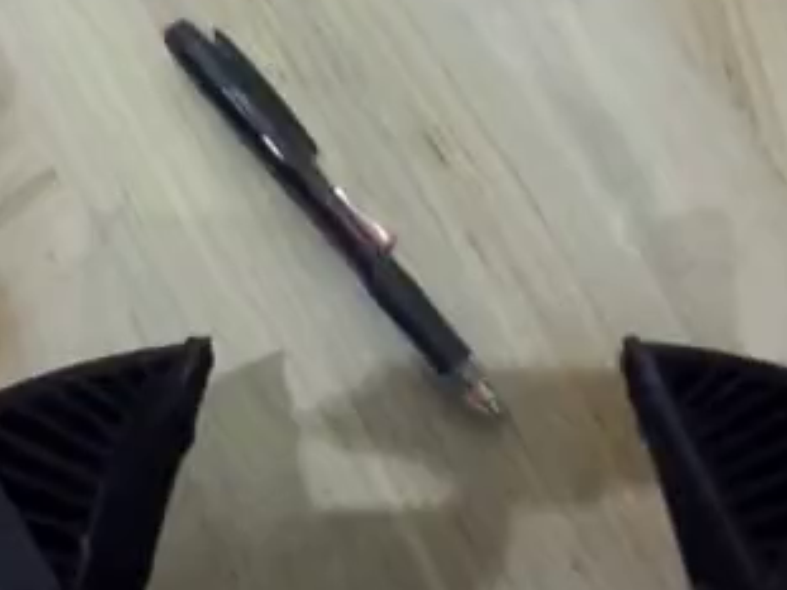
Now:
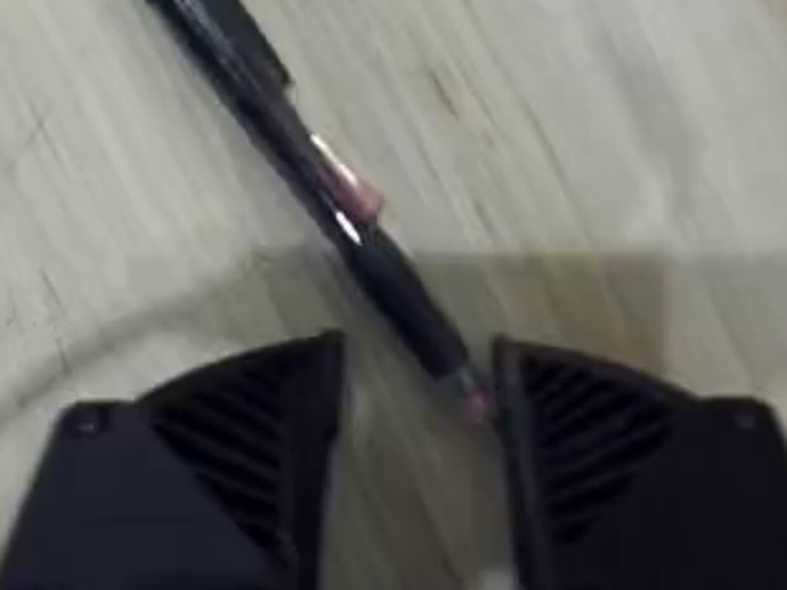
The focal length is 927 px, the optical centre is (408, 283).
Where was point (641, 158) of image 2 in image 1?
[601, 191]
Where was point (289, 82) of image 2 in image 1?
[316, 151]
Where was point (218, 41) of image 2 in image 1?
[262, 124]
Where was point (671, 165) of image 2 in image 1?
[626, 195]
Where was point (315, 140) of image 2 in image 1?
[337, 192]
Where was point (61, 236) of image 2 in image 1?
[146, 282]
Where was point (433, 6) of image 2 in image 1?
[427, 85]
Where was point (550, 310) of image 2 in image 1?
[536, 317]
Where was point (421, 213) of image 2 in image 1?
[426, 246]
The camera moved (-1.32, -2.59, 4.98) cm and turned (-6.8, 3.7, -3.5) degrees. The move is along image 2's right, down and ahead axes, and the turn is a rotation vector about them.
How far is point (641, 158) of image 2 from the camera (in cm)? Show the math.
Same point in image 1: (601, 191)
Lens distortion: small
Corrected for the turn = (601, 191) rotated by (6.8, -3.7, 3.5) degrees = (551, 90)
Disparity in x = 551 - 641 = -90 px
Pixels from centre = 551 - 408 = 143 px
Depth = (focal length · move right - pixels from centre · move ahead) / disparity = (927 · (-1.32) - 143 · 4.98) / (-90) = (-1223.64 - 712.14) / (-90) = -1935.78 / (-90) = 21.5 cm
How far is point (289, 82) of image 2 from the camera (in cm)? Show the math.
Same point in image 1: (316, 151)
Lens distortion: small
Corrected for the turn = (316, 151) rotated by (6.8, -3.7, 3.5) degrees = (264, 27)
Disparity in y = 27 - 82 = -55 px
Pixels from centre = 27 - 283 = -256 px
Depth = (focal length · move down - pixels from centre · move ahead) / disparity = (927 · (-2.59) - (-256) · 4.98) / (-55) = (-2400.93 - (-1274.88)) / (-55) = -1126.05 / (-55) = 20.5 cm
